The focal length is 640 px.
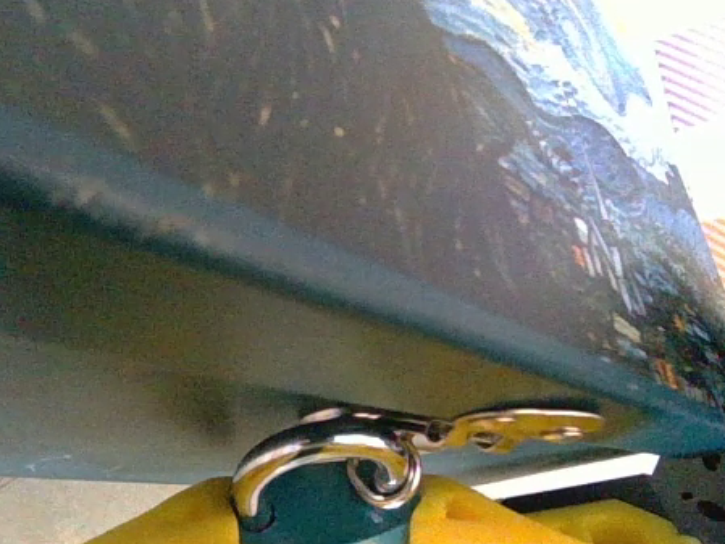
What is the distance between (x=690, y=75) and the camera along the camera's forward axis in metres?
0.60

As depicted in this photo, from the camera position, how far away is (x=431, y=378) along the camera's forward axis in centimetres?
6.1

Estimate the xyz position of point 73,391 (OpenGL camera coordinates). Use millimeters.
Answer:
(-28, -12, -59)

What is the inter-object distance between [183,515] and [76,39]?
62 mm

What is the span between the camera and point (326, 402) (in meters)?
0.07

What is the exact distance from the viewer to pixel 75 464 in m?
0.09

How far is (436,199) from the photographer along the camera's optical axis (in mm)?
56

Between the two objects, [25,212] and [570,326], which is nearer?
[25,212]

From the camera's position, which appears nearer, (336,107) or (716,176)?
(336,107)

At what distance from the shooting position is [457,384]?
0.06m

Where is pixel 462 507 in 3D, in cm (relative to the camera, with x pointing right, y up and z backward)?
(1.3, -3.0, -8.1)

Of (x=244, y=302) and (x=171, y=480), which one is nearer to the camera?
(x=244, y=302)

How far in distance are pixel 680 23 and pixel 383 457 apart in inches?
25.59

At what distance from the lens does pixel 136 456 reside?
0.09 metres

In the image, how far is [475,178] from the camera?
63 mm

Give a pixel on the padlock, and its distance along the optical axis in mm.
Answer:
(317, 523), 76 mm

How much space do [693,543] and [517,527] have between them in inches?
2.96

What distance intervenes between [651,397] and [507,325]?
0.115 feet
